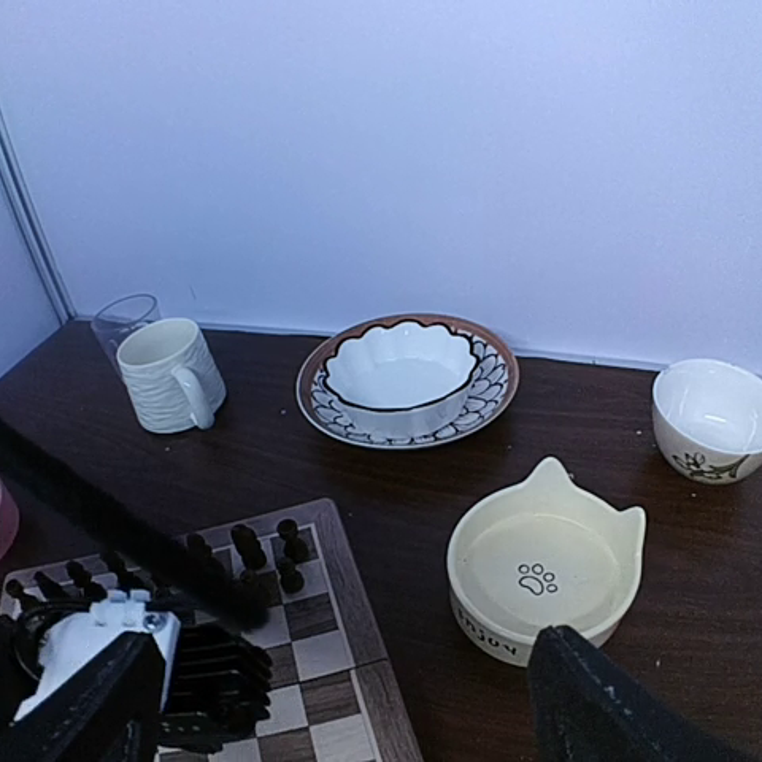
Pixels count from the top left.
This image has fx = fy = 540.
Depth-wise, along the approach, the board at x=335, y=694 lies in front of the fingers by 11 cm.
Straight-line range from the fingertips to the small white bowl at x=719, y=419: 44 cm.
For a straight-on approach to the board at x=335, y=694, shift the end effector 0 cm left and 19 cm down.
